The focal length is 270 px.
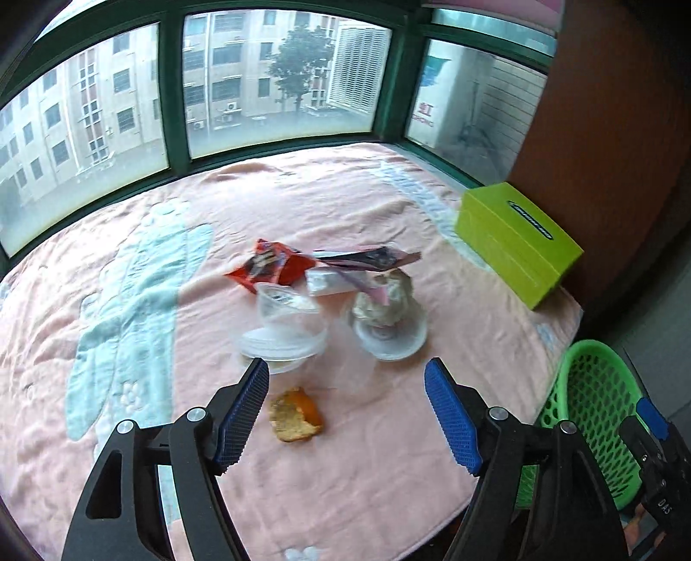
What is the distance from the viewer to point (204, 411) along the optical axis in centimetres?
7.2

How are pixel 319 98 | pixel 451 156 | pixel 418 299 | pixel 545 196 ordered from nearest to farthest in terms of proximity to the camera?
pixel 418 299 < pixel 545 196 < pixel 319 98 < pixel 451 156

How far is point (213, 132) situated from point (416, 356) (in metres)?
0.635

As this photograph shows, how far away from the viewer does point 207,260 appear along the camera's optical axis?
0.335 metres

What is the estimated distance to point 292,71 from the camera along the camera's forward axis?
476 millimetres

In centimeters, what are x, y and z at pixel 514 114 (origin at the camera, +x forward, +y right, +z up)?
(78.2, 74.2, 78.7)

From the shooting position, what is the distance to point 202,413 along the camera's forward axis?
71 mm

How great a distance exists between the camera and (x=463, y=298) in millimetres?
345

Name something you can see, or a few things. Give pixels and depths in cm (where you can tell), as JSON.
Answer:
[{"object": "pink blanket", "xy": [43, 460]}, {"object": "lime-green box", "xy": [519, 241], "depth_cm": 32.9}, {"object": "red wrapper", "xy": [268, 265], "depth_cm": 30.3}, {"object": "dark foil wrapper", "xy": [367, 256], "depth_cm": 25.6}, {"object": "brown wooden panel", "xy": [605, 108]}, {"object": "clear lid", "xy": [394, 345]}]

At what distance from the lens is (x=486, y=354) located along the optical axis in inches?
11.37

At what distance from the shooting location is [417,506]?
0.576 ft

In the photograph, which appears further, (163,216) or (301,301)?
(163,216)

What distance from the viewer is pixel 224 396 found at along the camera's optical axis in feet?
0.273

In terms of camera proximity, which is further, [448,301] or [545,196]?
[545,196]

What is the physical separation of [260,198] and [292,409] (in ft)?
1.222

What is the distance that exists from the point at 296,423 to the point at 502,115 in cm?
132.8

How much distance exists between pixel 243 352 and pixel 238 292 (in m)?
0.112

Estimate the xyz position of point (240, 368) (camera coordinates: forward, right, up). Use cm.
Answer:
(24.8, -10.5, -7.6)
